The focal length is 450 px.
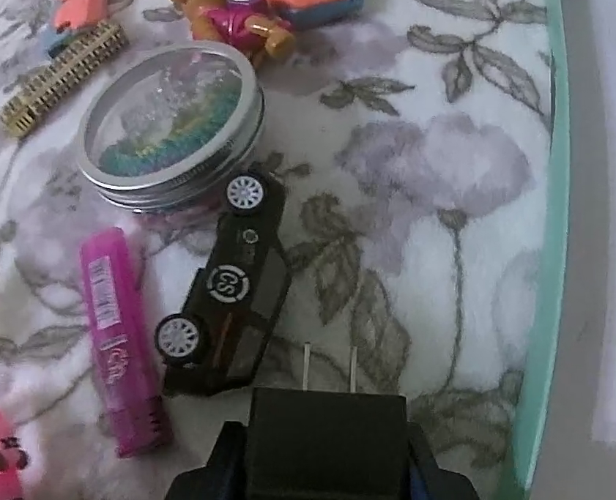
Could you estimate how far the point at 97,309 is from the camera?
139 millimetres

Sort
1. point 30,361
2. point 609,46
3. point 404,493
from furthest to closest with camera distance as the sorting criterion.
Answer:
point 609,46 > point 30,361 > point 404,493

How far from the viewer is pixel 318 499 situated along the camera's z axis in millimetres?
88

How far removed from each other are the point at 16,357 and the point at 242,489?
11.7 cm

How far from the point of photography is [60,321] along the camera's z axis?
152 mm

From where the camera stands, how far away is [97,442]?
131 mm

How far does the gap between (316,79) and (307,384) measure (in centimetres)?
12.4

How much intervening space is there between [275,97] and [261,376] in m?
0.112

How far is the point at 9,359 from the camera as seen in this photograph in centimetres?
14.9

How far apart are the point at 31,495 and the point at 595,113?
268mm

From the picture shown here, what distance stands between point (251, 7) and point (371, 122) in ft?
0.249

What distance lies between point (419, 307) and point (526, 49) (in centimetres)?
13.7

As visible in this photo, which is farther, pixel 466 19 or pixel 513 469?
pixel 466 19

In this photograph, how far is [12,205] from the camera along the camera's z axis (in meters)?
0.183

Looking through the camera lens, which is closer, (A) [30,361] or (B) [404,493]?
(B) [404,493]

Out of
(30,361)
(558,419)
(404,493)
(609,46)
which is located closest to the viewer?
(404,493)

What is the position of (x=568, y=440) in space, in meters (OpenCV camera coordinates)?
(0.078, 0.054, 0.109)

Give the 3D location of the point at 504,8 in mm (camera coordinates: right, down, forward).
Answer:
(97, -127, 192)

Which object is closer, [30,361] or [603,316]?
[603,316]

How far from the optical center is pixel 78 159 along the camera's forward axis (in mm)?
141

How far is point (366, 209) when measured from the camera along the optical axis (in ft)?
0.499

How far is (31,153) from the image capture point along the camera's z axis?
0.641 ft

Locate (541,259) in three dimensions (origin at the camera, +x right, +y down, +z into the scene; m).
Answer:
(0.077, 0.001, 0.136)
